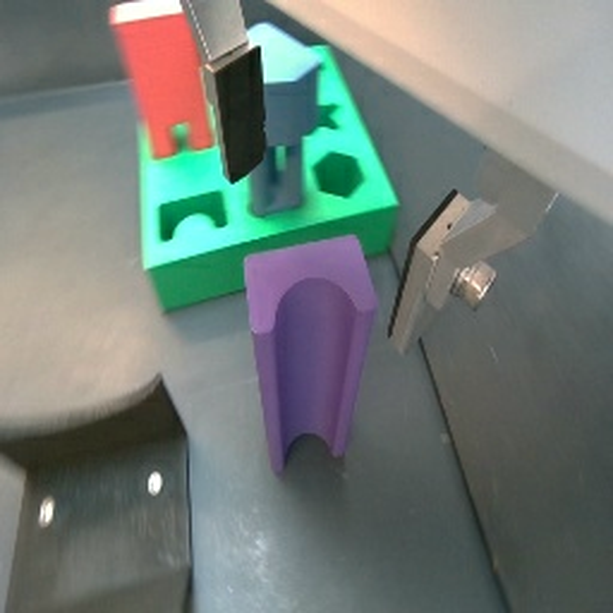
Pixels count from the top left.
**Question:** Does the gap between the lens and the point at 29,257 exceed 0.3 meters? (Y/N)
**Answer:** Y

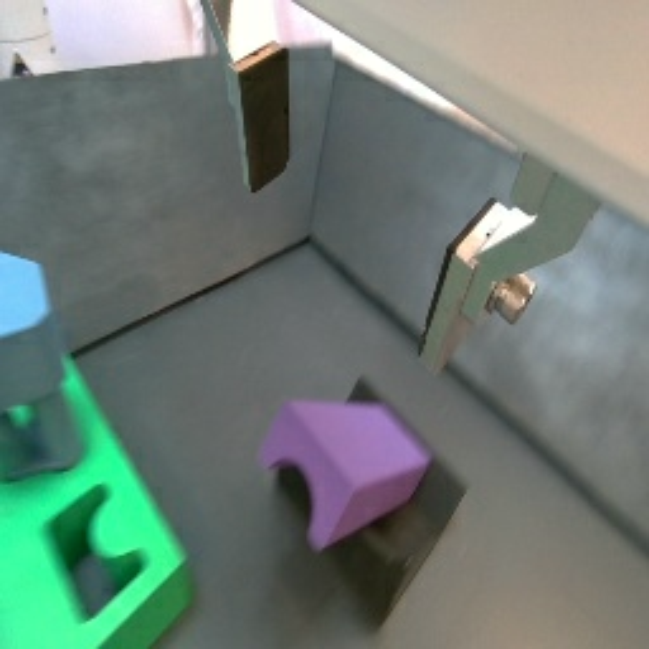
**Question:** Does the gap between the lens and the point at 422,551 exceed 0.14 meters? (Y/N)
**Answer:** Y

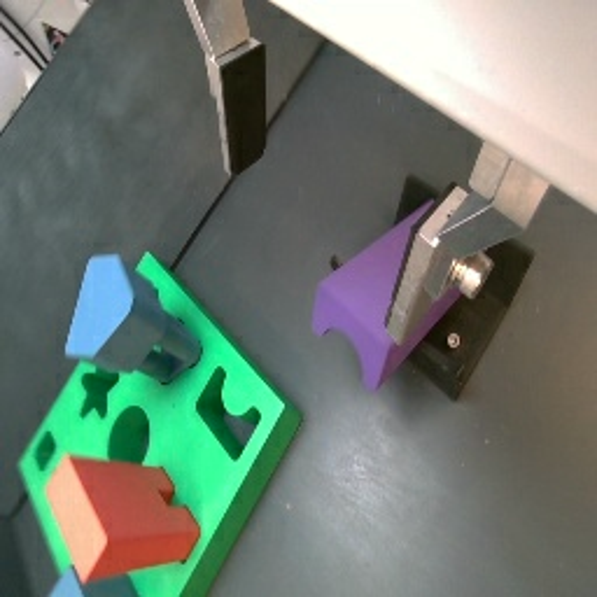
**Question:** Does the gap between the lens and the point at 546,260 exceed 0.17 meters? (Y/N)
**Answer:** Y

